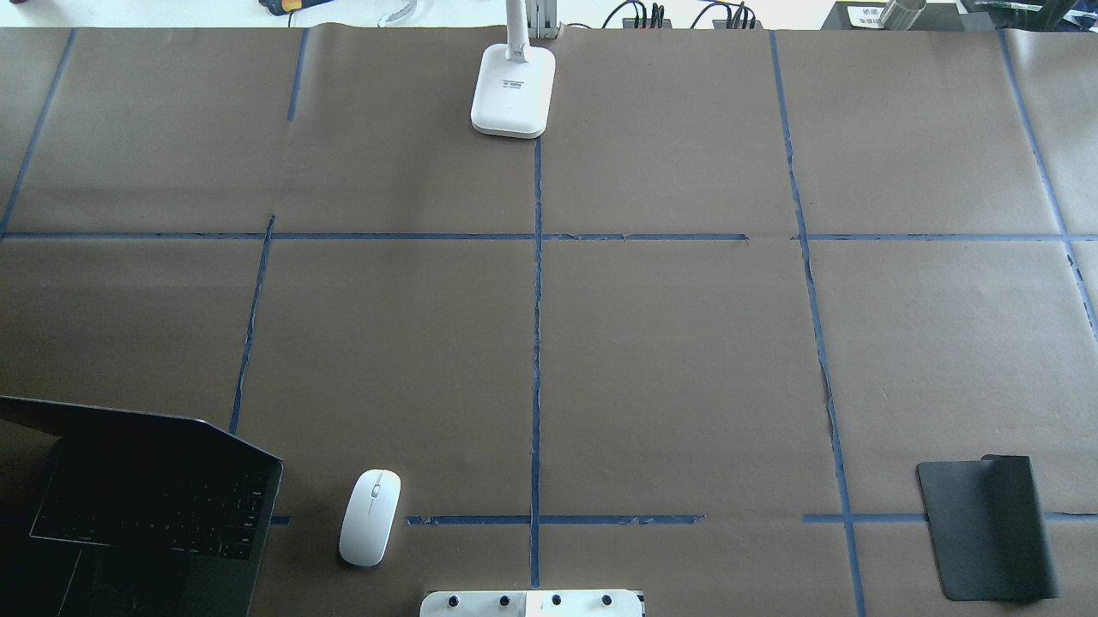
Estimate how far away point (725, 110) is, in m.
0.981
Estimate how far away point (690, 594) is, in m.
0.731
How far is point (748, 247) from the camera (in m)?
0.896
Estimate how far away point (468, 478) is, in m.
0.772
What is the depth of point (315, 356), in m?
0.828
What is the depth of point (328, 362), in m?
0.826
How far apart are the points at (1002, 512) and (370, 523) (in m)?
0.794
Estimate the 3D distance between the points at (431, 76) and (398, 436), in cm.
59.4
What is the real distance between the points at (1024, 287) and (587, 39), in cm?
77.9
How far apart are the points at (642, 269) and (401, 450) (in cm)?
42.3
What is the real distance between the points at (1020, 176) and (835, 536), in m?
0.647
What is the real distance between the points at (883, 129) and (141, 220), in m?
1.168
